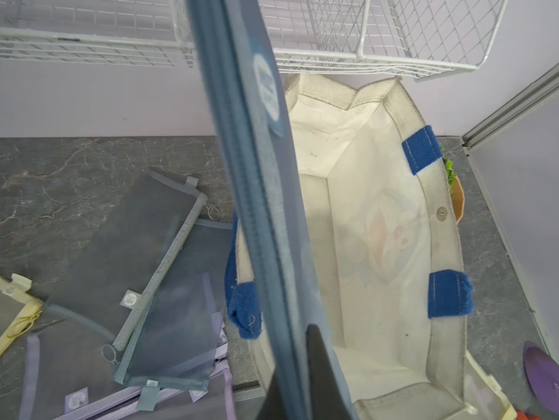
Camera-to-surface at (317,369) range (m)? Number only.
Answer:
0.070
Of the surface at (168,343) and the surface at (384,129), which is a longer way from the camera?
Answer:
surface at (168,343)
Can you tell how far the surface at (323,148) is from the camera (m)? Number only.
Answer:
0.332
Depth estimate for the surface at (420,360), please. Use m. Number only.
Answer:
0.198
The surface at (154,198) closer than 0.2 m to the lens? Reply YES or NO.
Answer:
NO
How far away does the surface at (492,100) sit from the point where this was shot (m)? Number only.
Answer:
0.477
